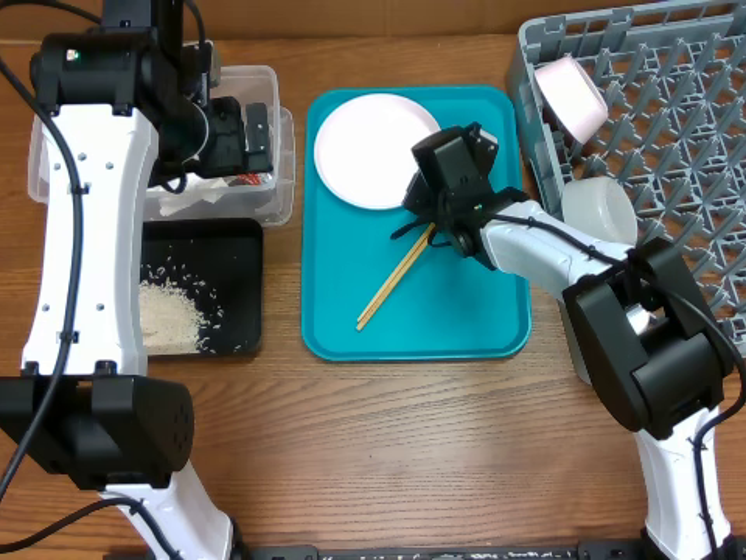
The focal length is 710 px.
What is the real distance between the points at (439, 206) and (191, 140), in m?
0.329
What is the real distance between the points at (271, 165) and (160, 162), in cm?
10.0
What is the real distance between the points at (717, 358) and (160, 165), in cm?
50.4
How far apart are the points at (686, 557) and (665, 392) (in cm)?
22.0
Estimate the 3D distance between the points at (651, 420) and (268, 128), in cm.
42.4
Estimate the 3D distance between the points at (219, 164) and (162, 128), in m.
0.133
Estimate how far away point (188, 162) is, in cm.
63.7
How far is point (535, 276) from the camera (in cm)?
65.3
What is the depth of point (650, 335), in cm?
55.5
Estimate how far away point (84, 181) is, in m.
0.455
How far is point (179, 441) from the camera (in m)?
0.501
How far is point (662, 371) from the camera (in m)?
0.531
